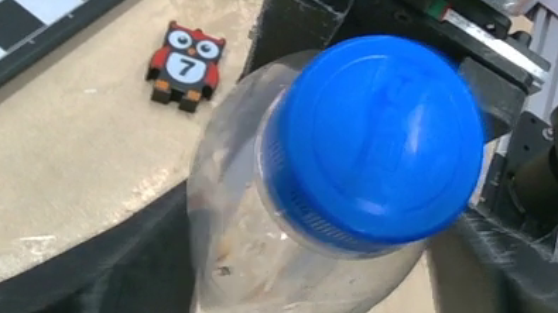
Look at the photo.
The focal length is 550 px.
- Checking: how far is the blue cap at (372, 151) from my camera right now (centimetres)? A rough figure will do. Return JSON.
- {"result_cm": 7}
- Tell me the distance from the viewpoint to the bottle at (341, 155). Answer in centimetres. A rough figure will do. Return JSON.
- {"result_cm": 7}
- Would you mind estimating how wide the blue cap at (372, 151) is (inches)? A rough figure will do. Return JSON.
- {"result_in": 1}
